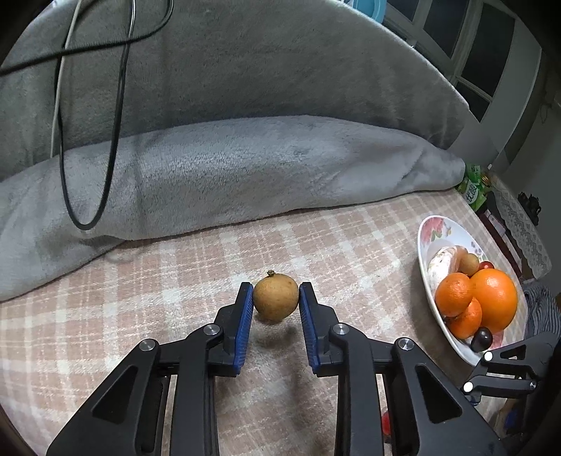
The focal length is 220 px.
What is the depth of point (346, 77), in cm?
15.7
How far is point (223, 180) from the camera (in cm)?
13.8
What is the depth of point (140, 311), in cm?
11.3
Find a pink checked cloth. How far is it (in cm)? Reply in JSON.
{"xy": [175, 281], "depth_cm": 13.3}
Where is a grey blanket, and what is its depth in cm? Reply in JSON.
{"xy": [228, 168], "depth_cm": 13.5}
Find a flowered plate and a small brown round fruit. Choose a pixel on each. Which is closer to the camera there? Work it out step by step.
Flowered plate: at (430, 228), depth ≈ 18.9 cm
Small brown round fruit: at (275, 297), depth ≈ 10.6 cm
Comparison: 10.6 < 18.9
Answer: small brown round fruit
